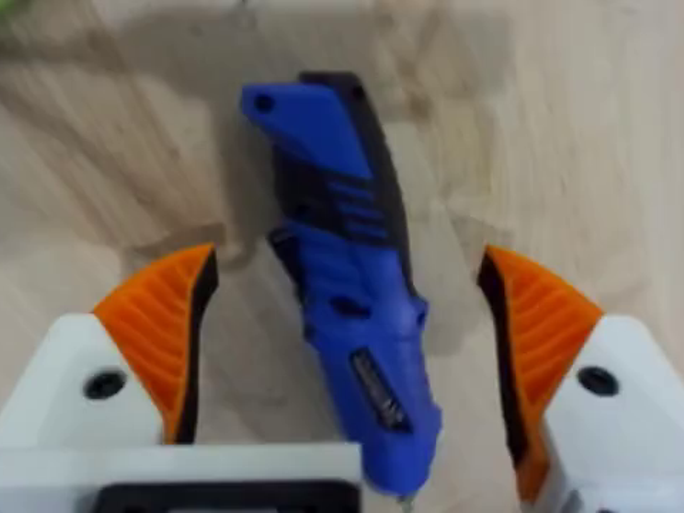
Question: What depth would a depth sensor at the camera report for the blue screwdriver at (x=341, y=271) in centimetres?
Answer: I'd say 20.2 centimetres.

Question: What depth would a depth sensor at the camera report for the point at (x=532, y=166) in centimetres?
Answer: I'd say 24.7 centimetres.

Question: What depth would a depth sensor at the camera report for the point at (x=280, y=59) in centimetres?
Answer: I'd say 20.1 centimetres.

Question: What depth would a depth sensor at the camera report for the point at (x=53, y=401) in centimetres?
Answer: I'd say 13.4 centimetres.

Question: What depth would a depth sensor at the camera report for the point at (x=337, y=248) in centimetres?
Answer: I'd say 19.8 centimetres.

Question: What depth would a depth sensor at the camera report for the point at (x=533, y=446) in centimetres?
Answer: I'd say 12.9 centimetres.

